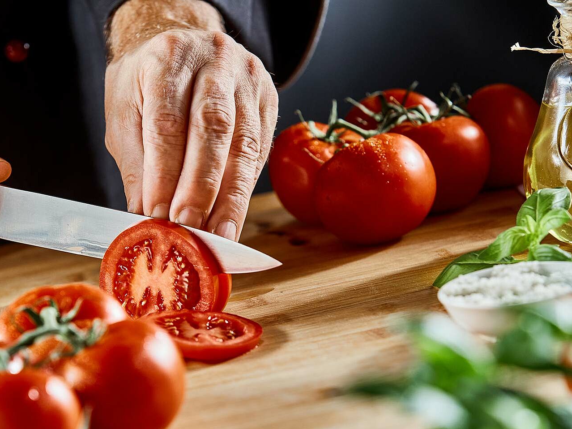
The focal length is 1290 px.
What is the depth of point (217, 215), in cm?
70.2
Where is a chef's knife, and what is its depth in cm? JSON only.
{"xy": [93, 228], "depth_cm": 71.2}
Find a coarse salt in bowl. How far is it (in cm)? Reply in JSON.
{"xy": [514, 291], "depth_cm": 60.5}
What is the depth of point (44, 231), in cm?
72.4
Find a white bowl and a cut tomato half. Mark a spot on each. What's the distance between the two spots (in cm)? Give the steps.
White bowl: pixel (557, 303), depth ≈ 58.7 cm
Cut tomato half: pixel (162, 271), depth ≈ 69.0 cm
Difference in the image plane ≈ 18.1 cm
Depth difference = 69.0 - 58.7 = 10.3 cm
Total distance = sqrt(difference in the image plane^2 + depth difference^2) = sqrt(18.1^2 + 10.3^2) = 20.8 cm
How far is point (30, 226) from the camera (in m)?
0.726
